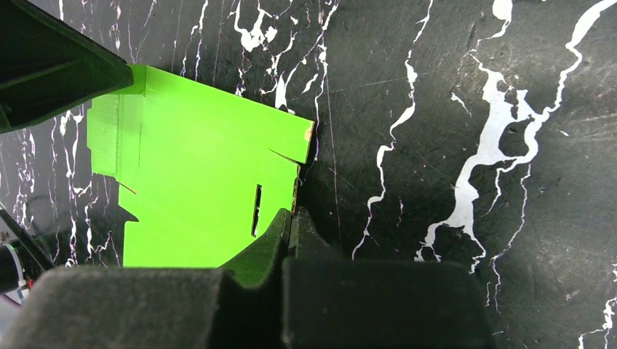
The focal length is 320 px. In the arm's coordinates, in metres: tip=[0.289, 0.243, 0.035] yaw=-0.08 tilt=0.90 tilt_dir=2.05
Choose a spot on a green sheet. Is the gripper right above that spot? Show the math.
Green sheet: pixel (191, 145)
Spot straight below the gripper: (315, 206)
Offset right in the picture ~ -0.092 m
Offset up in the picture ~ 0.031 m
Picture right, in the arm's axes = (cos(yaw), sin(yaw)) = (cos(-0.08), sin(-0.08)) = (0.997, -0.080)
Picture up, in the arm's axes = (-sin(yaw), cos(yaw)) = (0.080, 0.997)
Move = offset right * picture right + offset up * picture up = -0.092 * (0.997, -0.080) + 0.031 * (0.080, 0.997) = (-0.089, 0.038) m
Goal = tip + move = (0.289, 0.243) + (-0.089, 0.038) = (0.200, 0.281) m
Length of the move = sqrt((-0.089)**2 + 0.038**2) = 0.097 m
Lined up (within 0.02 m)? 0.097 >= 0.02, so no
